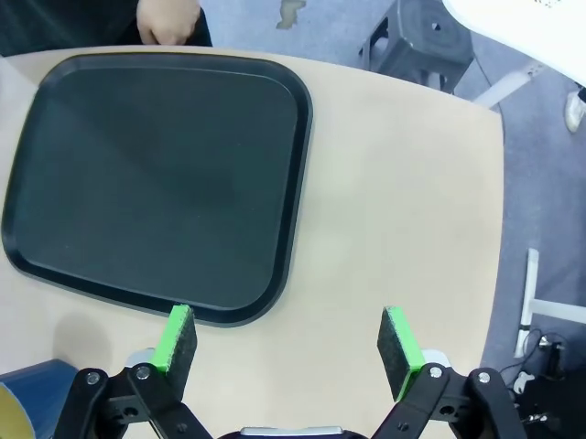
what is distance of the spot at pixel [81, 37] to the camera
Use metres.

0.312

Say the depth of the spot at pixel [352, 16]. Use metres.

1.219

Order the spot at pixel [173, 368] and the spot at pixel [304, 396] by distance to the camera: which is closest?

spot at pixel [173, 368]

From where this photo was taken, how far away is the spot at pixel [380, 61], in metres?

1.014

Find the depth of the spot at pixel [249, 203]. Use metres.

0.310

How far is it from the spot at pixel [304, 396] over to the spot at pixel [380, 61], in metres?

1.069

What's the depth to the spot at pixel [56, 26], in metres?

0.281

